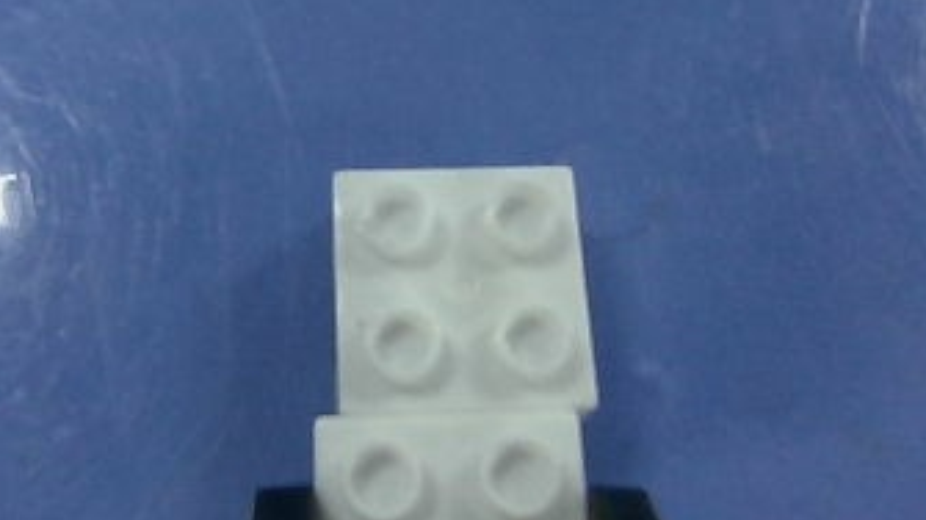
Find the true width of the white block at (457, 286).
I'd put it at 3.1 cm.

